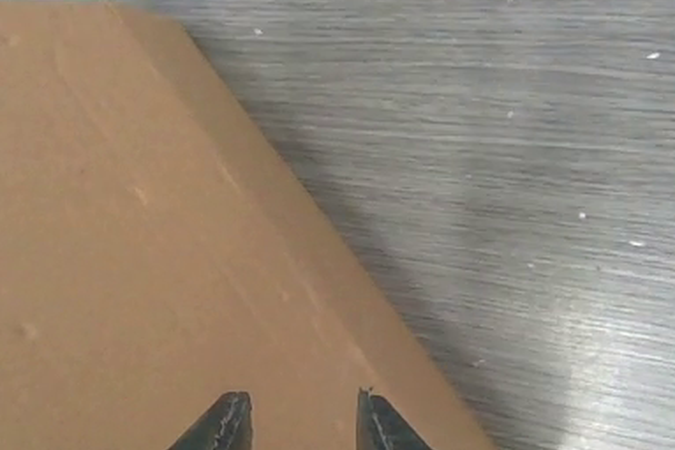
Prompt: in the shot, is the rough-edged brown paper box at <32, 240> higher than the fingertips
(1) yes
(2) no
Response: (1)

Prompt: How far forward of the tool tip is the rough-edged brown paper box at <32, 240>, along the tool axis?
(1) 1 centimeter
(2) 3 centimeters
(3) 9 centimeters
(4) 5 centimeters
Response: (4)

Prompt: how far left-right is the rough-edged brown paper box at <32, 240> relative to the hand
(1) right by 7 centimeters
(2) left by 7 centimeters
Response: (2)

